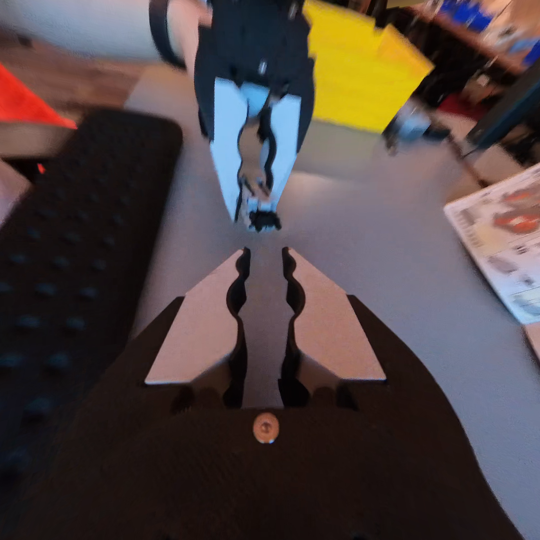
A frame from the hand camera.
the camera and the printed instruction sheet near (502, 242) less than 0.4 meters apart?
Yes.
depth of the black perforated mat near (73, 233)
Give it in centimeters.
16.6 centimeters or so.
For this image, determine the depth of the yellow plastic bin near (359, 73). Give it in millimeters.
Approximately 338 millimeters.
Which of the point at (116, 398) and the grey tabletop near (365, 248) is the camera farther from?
It would be the grey tabletop near (365, 248).
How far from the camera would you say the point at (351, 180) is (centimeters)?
32.2 centimeters or so.
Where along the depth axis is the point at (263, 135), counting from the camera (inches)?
I'd say 8.0 inches.
